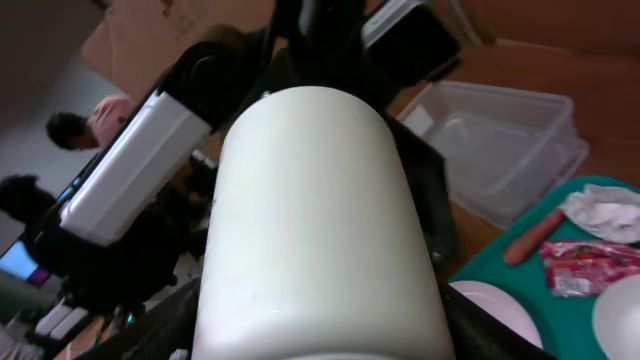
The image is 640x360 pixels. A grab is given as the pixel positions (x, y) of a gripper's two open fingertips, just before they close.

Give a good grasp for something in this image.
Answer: [[494, 326], [523, 291]]

